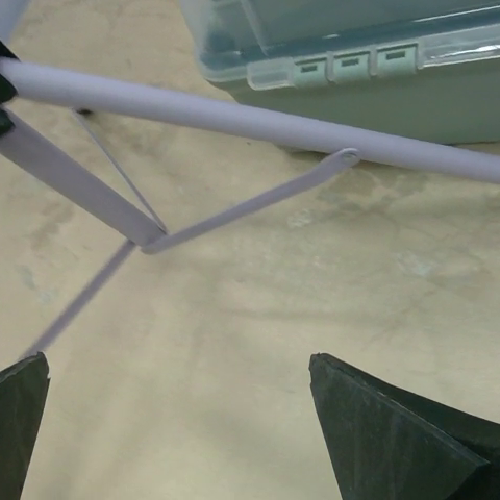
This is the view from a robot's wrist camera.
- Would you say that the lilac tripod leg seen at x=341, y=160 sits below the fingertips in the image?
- no
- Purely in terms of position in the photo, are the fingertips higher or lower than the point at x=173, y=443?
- higher
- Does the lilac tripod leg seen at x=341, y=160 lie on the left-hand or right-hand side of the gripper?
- right
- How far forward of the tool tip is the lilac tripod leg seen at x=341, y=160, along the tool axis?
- 9.5 cm
